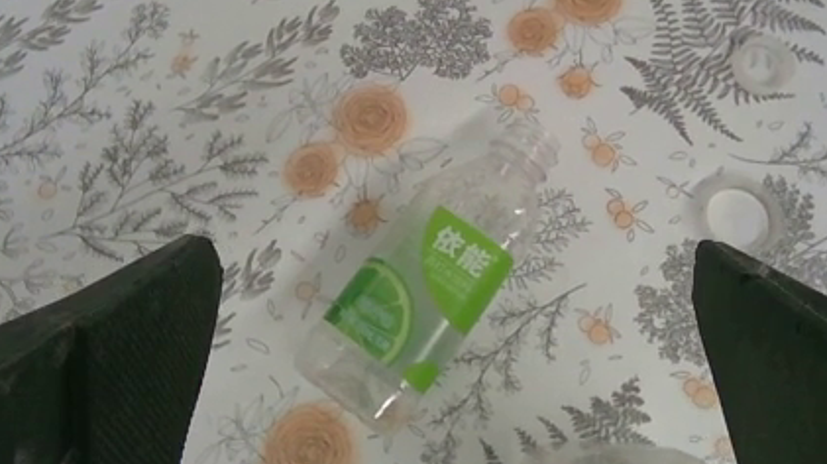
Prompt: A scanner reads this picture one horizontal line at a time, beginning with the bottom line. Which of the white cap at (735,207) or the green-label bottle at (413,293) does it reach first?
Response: the green-label bottle

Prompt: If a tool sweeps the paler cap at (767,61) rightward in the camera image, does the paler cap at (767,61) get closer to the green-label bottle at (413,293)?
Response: no

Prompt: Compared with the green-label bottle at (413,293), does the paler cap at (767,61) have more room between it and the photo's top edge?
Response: no

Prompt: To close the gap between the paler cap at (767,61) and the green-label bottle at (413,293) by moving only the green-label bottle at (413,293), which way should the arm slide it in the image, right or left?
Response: right

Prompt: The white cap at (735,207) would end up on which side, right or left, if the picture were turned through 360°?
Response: right

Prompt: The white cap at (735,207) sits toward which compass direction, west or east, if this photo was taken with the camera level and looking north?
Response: east

